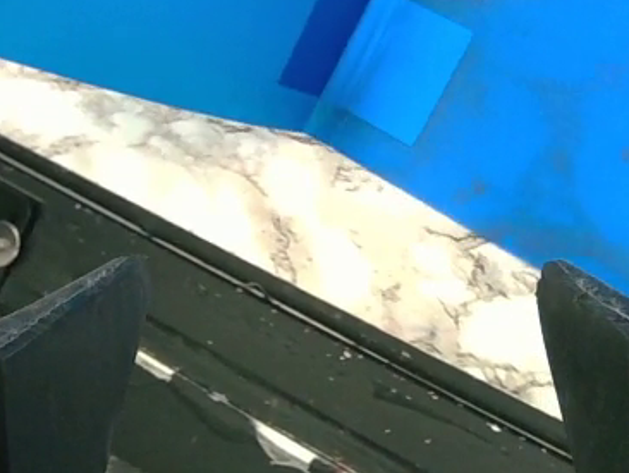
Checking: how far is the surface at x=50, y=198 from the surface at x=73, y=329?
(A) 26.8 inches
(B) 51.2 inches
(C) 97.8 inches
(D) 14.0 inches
D
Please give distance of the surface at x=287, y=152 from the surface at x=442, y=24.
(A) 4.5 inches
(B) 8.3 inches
A
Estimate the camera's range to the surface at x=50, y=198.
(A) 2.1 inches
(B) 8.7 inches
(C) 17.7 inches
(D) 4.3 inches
C
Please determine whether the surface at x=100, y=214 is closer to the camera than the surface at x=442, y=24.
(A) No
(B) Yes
A
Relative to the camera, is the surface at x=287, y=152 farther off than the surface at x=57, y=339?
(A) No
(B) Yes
B
